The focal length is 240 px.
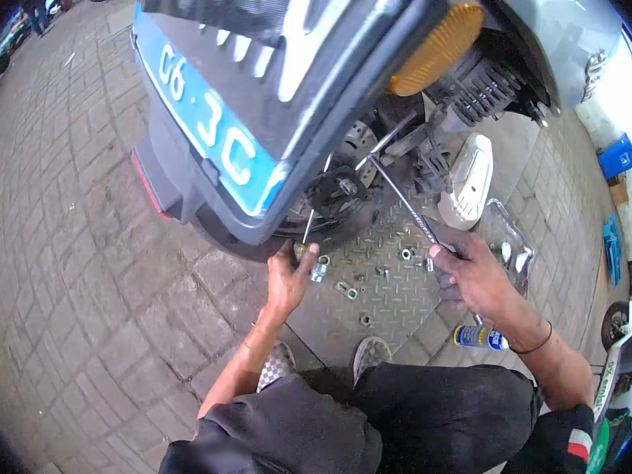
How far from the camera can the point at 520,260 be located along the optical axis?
71.0 centimetres

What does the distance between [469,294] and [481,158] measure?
0.751 metres

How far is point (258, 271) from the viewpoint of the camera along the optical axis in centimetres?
57.1

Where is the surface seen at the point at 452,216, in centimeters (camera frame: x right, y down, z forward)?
(41.0, -6.1, 64.8)

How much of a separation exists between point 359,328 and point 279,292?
0.953 feet

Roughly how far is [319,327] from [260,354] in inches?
9.11

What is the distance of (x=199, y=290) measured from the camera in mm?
536

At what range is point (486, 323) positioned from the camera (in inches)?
8.17

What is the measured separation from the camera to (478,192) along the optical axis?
0.647 metres

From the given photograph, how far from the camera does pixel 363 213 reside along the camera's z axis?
519 millimetres

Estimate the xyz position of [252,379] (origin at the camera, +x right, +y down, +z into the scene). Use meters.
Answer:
(-0.107, 0.241, 0.349)

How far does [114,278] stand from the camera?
487 millimetres

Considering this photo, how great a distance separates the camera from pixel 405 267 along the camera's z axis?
64.4 centimetres

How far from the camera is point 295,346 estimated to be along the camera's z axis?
54.4cm

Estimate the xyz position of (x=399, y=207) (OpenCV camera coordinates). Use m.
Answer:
(0.240, -0.084, 0.671)
